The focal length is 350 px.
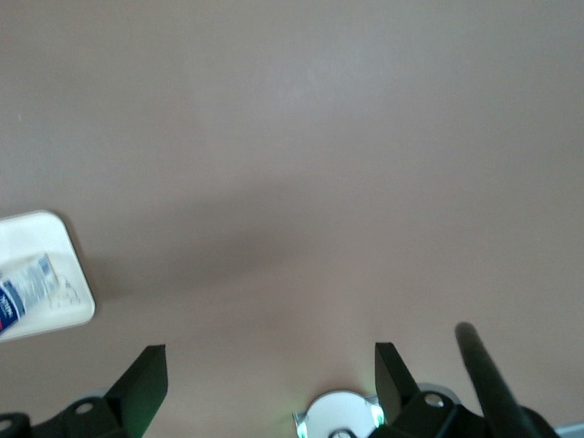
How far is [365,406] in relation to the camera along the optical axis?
73.4cm

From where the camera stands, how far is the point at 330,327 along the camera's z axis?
0.698 meters

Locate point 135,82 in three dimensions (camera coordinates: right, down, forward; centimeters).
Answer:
(-25.8, -22.4, 56.9)

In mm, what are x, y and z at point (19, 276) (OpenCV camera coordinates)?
(-443, 90, 564)

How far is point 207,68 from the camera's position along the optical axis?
56.7cm

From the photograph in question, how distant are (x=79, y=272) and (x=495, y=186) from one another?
2.546ft

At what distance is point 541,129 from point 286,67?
45.2 centimetres

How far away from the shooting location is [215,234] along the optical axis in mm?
641

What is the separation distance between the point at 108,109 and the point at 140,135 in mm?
64

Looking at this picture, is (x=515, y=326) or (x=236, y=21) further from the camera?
(x=515, y=326)

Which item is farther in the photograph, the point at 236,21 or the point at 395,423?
the point at 236,21

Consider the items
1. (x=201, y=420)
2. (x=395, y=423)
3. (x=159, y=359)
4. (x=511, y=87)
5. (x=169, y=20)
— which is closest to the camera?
(x=395, y=423)

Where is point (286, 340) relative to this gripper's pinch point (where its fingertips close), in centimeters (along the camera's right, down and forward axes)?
(-0.6, 18.1, 54.0)

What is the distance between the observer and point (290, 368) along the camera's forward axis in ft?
2.367

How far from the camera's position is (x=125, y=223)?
631mm

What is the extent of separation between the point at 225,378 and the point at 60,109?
0.584m

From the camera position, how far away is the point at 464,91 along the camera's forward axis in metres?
0.587

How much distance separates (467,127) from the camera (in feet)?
1.976

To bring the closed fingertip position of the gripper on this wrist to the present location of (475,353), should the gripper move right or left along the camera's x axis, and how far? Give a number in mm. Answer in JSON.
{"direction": "right", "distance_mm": 73}

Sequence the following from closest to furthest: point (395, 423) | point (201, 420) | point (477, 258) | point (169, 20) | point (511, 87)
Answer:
point (395, 423), point (169, 20), point (511, 87), point (477, 258), point (201, 420)

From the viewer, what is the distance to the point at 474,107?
23.38 inches

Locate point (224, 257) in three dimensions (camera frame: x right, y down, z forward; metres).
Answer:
(-0.130, 0.069, 0.654)

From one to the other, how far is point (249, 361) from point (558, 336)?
63.6 centimetres

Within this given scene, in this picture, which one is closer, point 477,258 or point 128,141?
point 128,141

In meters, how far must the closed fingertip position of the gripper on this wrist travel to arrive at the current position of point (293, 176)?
0.473

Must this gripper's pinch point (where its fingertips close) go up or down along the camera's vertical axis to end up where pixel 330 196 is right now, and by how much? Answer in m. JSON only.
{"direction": "up", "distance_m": 0.102}

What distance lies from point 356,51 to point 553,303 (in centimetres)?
61.9
